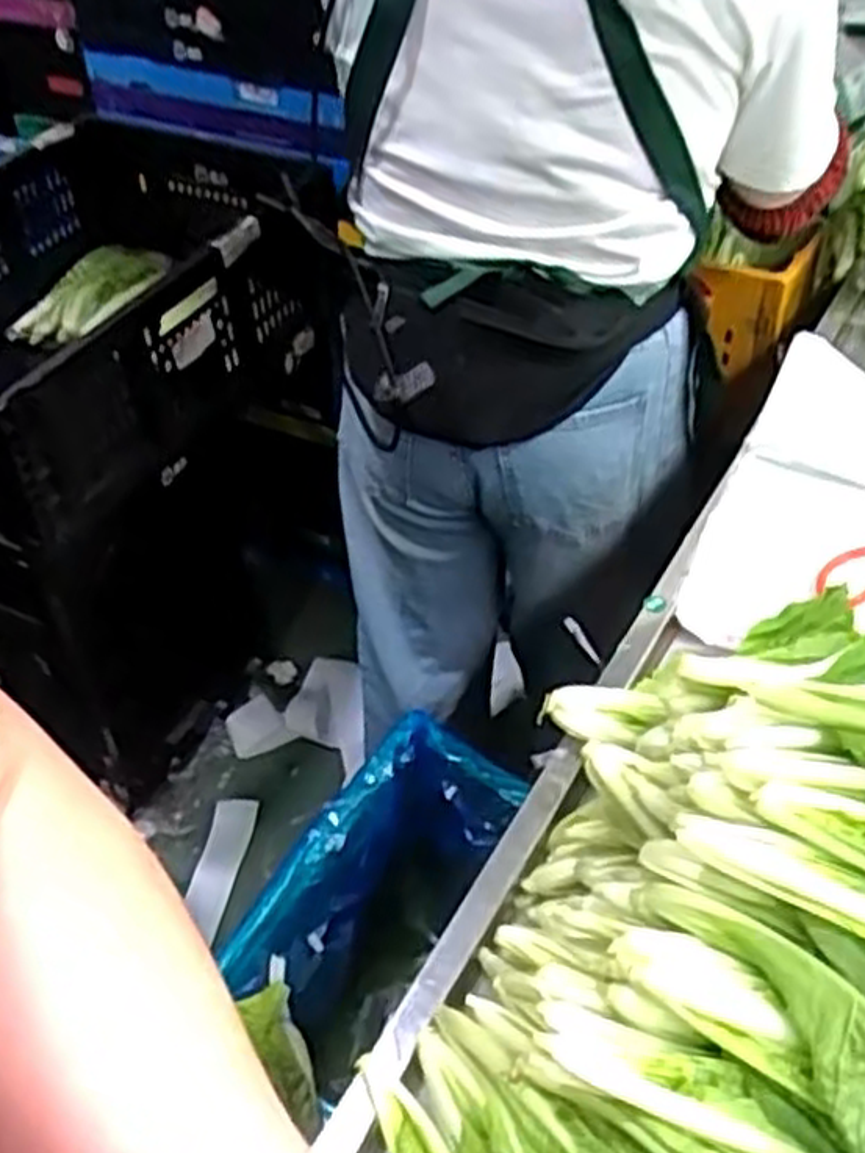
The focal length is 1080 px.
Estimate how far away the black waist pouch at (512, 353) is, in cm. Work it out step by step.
Opposite edges: (350, 292), (682, 311)
True size: about 29.3 cm
Size in pixels = sqrt((682 - 350)^2 + (311 - 292)^2) = 333 px
Distance from the camera = focal length * true size / size in pixels = 1080 * 29.3 / 333 = 95.0 cm
